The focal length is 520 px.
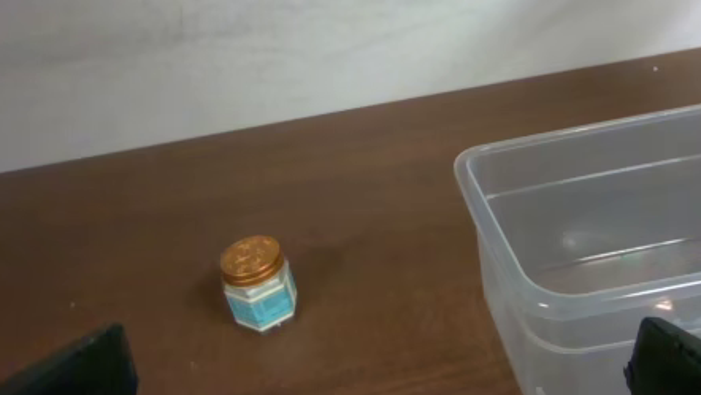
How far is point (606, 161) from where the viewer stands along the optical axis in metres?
0.30

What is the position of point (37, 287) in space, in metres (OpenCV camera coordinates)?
(-0.249, 0.071, 0.432)

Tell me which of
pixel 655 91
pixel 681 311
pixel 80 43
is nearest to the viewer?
pixel 681 311

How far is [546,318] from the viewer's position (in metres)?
0.20

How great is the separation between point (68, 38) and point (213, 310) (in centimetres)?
37.5

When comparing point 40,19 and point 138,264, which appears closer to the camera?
point 138,264

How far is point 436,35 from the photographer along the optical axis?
0.58 metres

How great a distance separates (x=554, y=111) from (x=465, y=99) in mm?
105

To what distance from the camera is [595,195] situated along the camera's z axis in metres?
0.32

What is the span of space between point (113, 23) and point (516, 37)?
0.45m

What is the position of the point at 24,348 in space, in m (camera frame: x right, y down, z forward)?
(-0.223, 0.103, 0.375)

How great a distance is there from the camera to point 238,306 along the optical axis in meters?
0.34

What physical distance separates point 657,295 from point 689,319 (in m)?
0.02

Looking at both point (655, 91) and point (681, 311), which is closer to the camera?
point (681, 311)

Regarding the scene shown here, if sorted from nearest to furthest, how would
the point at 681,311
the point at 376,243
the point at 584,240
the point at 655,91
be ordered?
the point at 681,311 → the point at 584,240 → the point at 376,243 → the point at 655,91

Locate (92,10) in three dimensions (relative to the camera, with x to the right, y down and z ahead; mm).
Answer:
(-270, -197, 547)

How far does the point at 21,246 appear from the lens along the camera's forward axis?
487 millimetres

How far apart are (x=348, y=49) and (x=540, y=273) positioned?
352 mm

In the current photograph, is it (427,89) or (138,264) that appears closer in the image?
(138,264)

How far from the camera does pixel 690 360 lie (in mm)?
76

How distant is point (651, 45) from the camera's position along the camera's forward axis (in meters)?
0.59

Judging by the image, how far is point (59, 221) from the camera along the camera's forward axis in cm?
51.3

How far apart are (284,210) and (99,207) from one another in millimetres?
199
